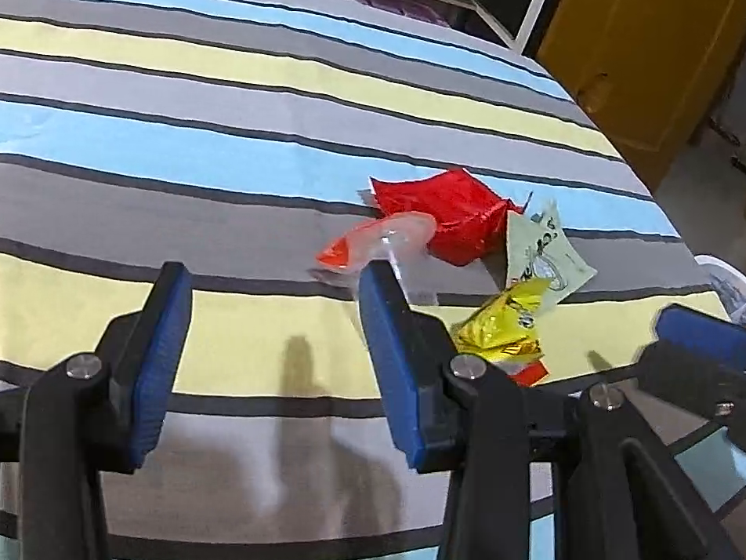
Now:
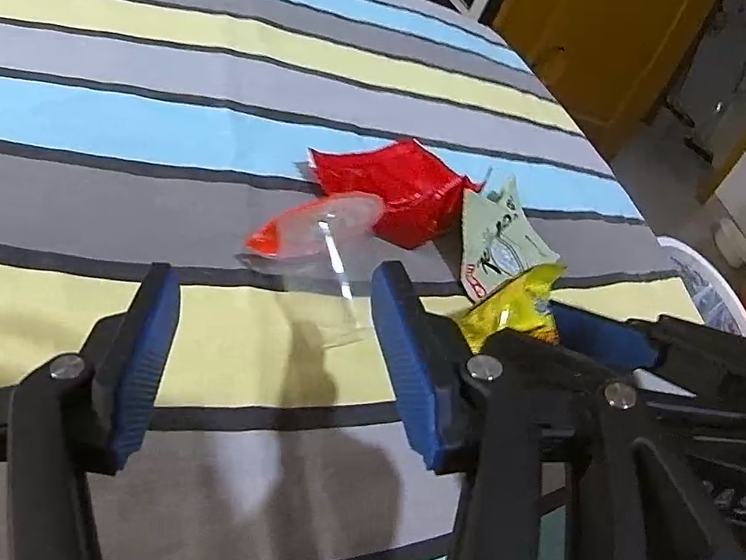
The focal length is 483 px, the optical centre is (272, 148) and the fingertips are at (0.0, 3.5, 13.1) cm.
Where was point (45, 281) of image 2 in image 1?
[135, 291]
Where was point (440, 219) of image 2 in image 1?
[487, 238]
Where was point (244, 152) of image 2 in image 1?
[311, 181]
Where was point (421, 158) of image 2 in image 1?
[470, 185]
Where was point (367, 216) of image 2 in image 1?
[422, 235]
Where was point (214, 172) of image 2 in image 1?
[285, 198]
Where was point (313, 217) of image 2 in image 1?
[373, 236]
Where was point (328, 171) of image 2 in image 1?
[387, 197]
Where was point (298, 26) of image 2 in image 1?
[354, 65]
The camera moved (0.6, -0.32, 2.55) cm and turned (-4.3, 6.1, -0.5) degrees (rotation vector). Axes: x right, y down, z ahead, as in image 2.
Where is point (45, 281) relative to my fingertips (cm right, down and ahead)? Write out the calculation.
Match in image 1: (135, 291)
Lens distortion: too large to triangulate
Depth by eye ≈ 14.0 cm
Right of the camera ≈ -7.4 cm
Down from the camera ≈ 4.3 cm
Offset = (right, down, depth) - fingertips = (-7.4, 4.3, 14.0) - (0.0, 3.5, 13.1) = (-7.4, 0.8, 0.9) cm
If I closed now, would that point be between the fingertips? no
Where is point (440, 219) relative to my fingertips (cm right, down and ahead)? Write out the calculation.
Match in image 1: (487, 238)
Lens distortion: too large to triangulate
Depth by eye ≈ 20.4 cm
Right of the camera ≈ 7.5 cm
Down from the camera ≈ 3.2 cm
Offset = (right, down, depth) - fingertips = (7.5, 3.2, 20.4) - (0.0, 3.5, 13.1) = (7.5, -0.3, 7.3) cm
If I closed now, would that point be between the fingertips? no
